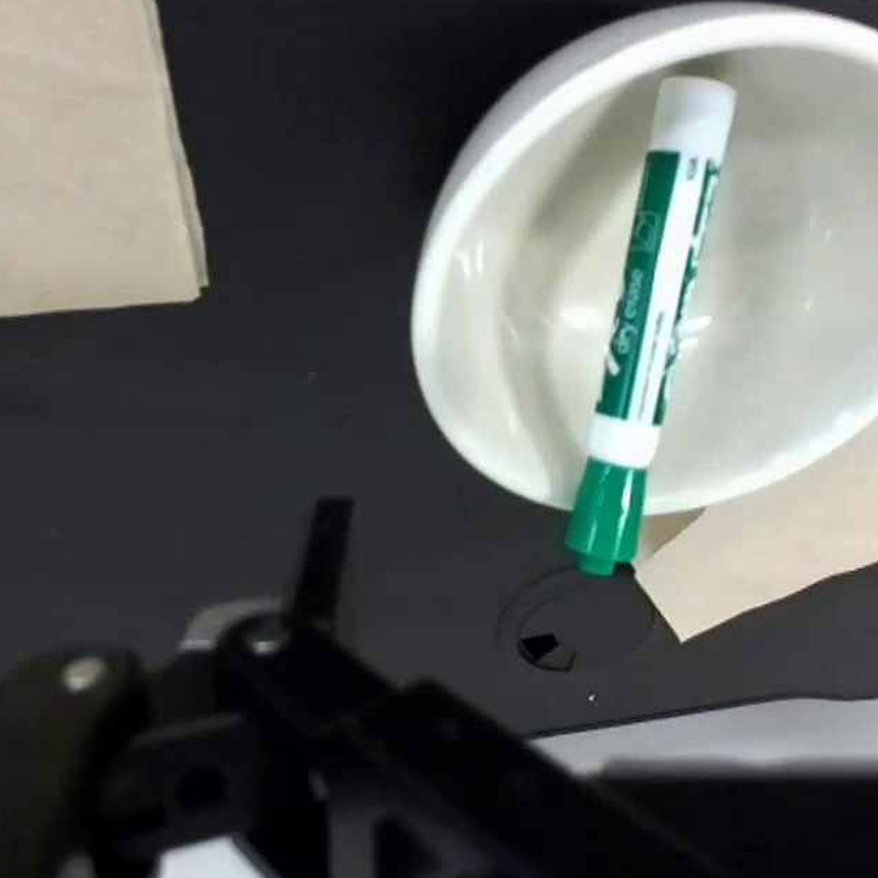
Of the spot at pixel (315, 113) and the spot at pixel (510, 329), the spot at pixel (510, 329) is higher.
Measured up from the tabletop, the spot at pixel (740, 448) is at 58 mm.
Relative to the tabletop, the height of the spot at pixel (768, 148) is 17 mm.
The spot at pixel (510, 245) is 19 mm above the tabletop.
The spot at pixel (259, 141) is 0 mm above the tabletop.
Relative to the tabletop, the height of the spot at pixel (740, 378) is 40 mm.
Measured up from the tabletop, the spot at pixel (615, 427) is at 67 mm.
